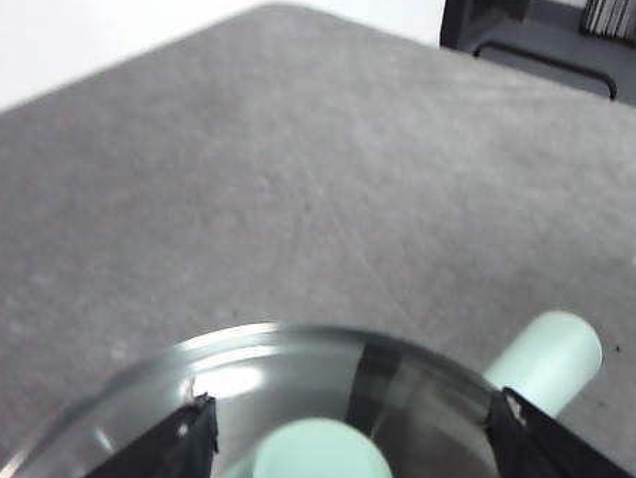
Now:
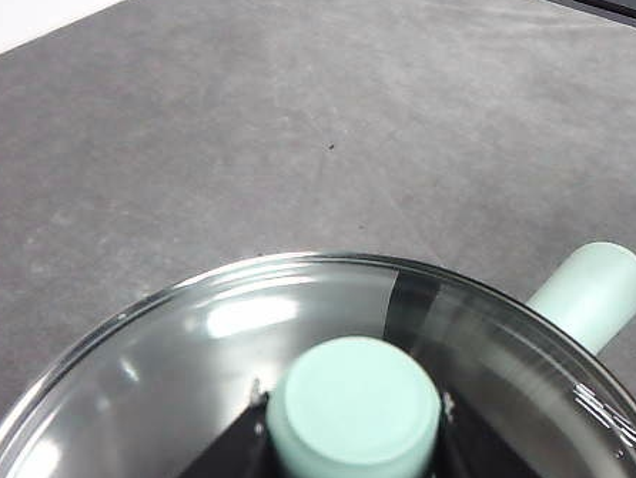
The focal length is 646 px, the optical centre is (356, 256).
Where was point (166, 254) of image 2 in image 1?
[143, 314]
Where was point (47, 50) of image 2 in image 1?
[33, 113]
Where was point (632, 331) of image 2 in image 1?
[592, 388]
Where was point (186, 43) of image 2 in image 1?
[168, 107]
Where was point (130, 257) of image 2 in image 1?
[108, 316]
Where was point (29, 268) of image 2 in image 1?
[7, 328]
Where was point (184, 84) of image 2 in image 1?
[165, 147]
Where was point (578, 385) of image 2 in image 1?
hidden
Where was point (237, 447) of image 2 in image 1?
on the gripper
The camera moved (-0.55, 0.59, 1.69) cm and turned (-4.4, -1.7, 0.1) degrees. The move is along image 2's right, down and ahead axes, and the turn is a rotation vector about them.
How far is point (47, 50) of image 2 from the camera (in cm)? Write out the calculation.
Match in image 1: (33, 113)
Lens distortion: small
Without the rotation = (33, 113) rotated by (4.4, 1.7, -0.1) degrees = (50, 63)
Parallax in y = 63 − 50 = 13 px
Pixels from centre = 63 − 256 = -193 px
Depth = (focal length × move down − pixels from centre × move ahead) / parallax = (646 × 0.59 − (-193) × 1.69) / 13 = (381.14 − (-326.17)) / 13 = 707.31 / 13 = 54.4 cm
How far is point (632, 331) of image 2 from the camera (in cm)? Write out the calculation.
Match in image 1: (592, 388)
Lens distortion: small
Without the rotation = (592, 388) rotated by (4.4, 1.7, -0.1) degrees = (611, 338)
Parallax in x = 611 − 632 = -21 px
Pixels from centre = 611 − 356 = 255 px
Depth = (focal length × move right − pixels from centre × move ahead) / parallax = (646 × (-0.55) − 255 × 1.69) / (-21) = (-355.3 − 430.95) / (-21) = -786.25 / (-21) = 37.4 cm
